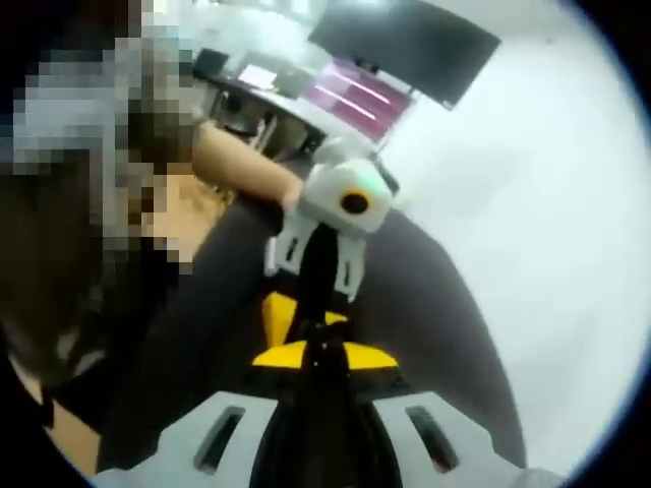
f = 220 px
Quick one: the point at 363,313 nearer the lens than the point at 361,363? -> No
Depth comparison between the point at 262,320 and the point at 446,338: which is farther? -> point at 446,338
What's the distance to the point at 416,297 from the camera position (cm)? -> 34.4
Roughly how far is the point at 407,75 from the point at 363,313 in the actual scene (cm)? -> 68.2
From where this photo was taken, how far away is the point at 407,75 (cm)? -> 47.7
